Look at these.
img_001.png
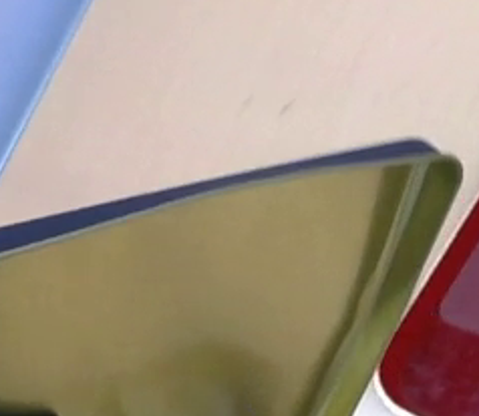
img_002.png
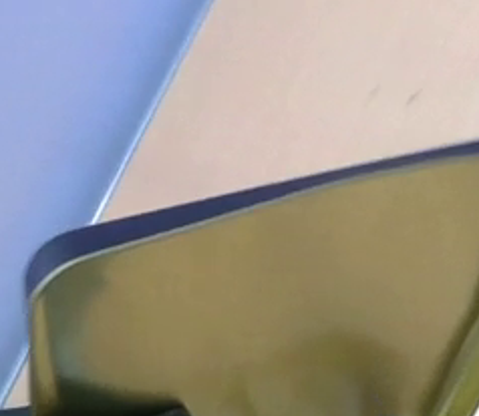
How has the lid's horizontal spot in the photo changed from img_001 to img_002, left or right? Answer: right
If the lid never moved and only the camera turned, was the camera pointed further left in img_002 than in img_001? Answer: yes
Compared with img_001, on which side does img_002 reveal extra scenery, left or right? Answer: left
